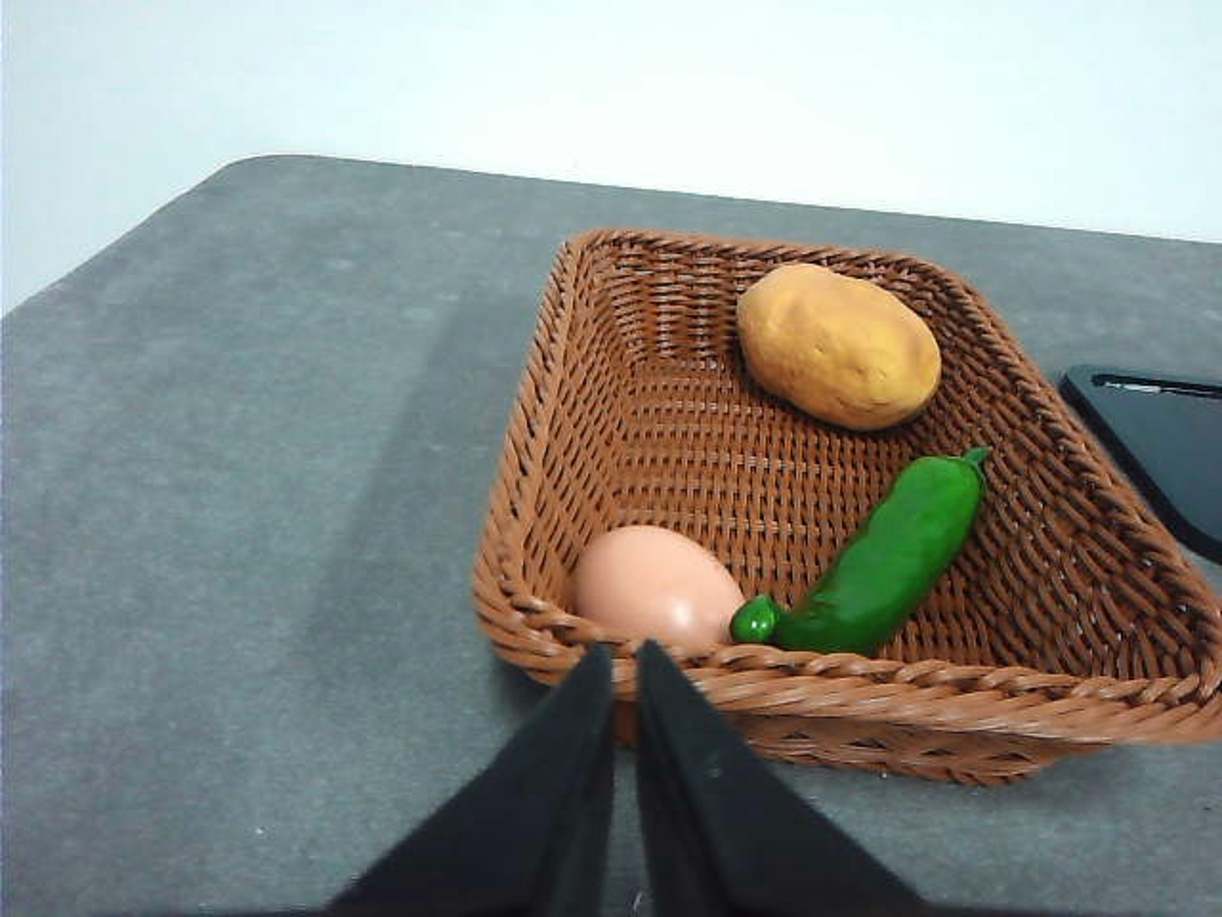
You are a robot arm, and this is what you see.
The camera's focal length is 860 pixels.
If the potato were shoved to the left across the picture, would it head toward the middle or the edge? -> the middle
Reading the picture upward from its lower edge, which comes last, the egg at 655,587 or the potato? -> the potato
From the camera's view, to catch the egg at 655,587 before it topples sideways into the green pepper at 884,558, put the support on its left or right side? -> right
Ranked by vertical place in the image, with rank 1 nearest the top edge, which of the green pepper at 884,558 or the potato has the higher-numbered rank? -> the green pepper
Assuming the lens faces south, is the green pepper at 884,558 east or west of the egg at 655,587? -> west
Which half of the photo would a careless crop have to discard to lose the potato, right or left? -> right
